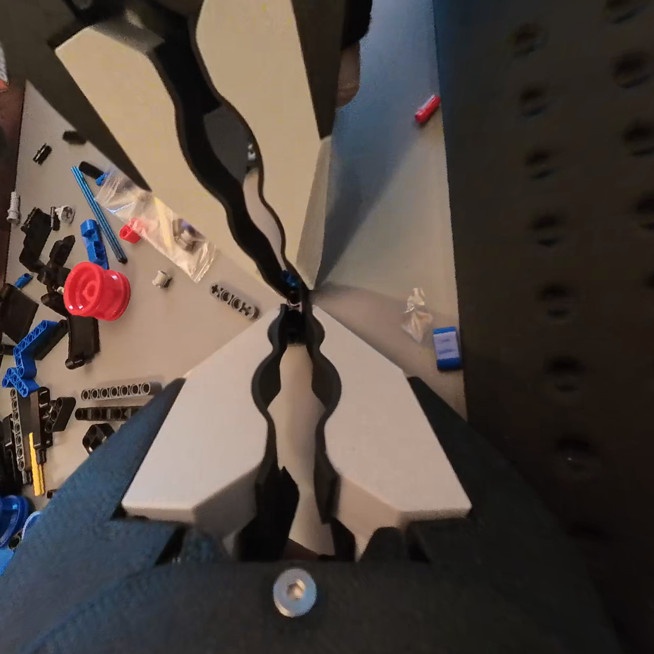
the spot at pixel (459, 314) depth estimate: 5.1 in
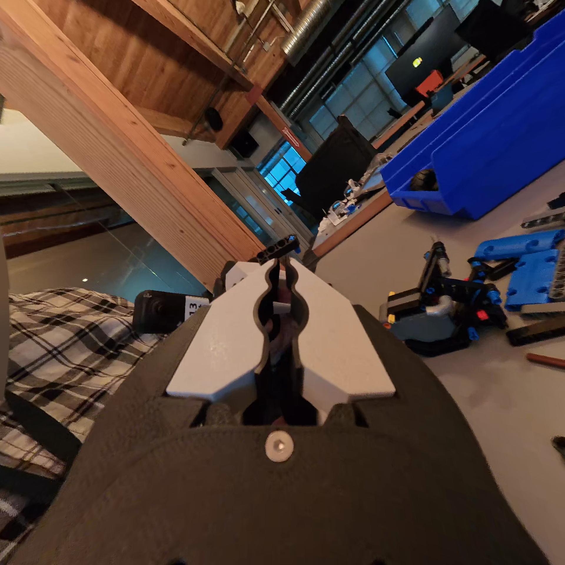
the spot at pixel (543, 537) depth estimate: 3.8 in
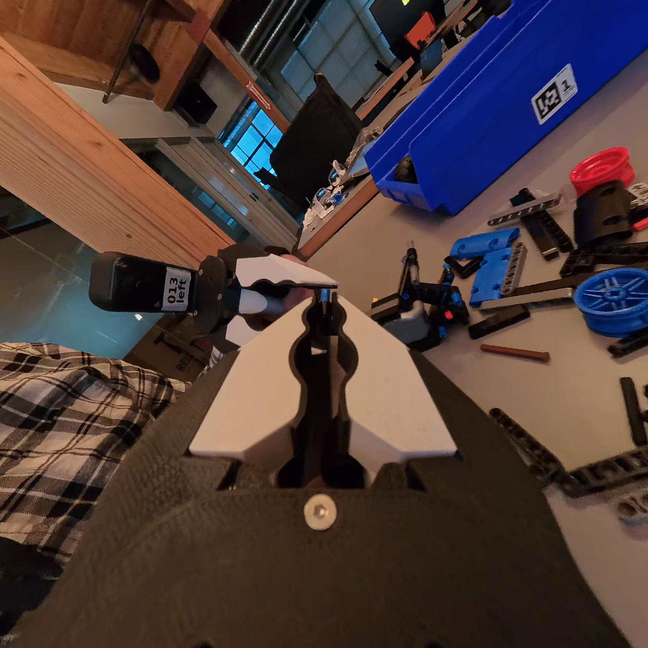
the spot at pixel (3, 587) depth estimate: 6.4 in
